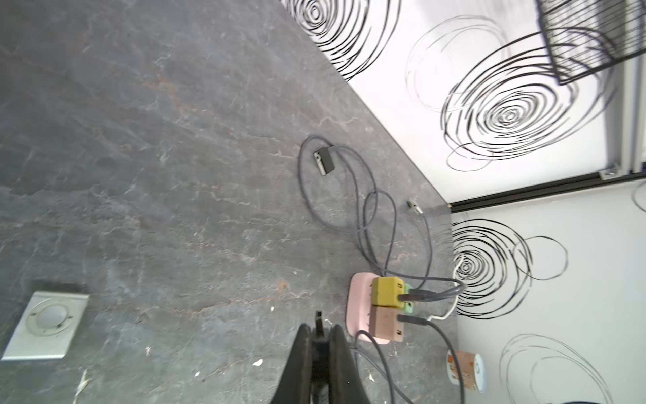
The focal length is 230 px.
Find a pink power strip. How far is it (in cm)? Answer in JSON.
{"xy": [356, 298], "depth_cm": 36.2}
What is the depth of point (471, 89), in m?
0.52
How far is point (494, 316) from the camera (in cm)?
66.2
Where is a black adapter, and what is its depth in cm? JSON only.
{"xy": [323, 161], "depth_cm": 38.1}
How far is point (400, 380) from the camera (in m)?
0.43
